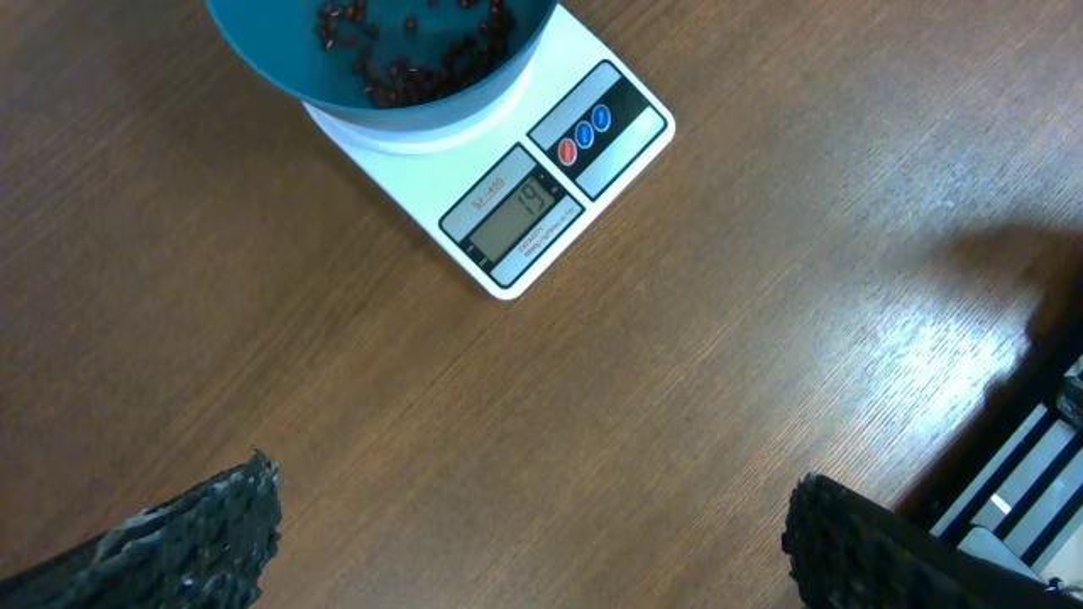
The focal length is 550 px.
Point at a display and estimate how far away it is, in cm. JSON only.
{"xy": [528, 202], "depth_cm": 31.8}
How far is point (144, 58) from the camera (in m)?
0.342
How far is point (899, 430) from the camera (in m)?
0.327
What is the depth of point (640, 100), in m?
0.326
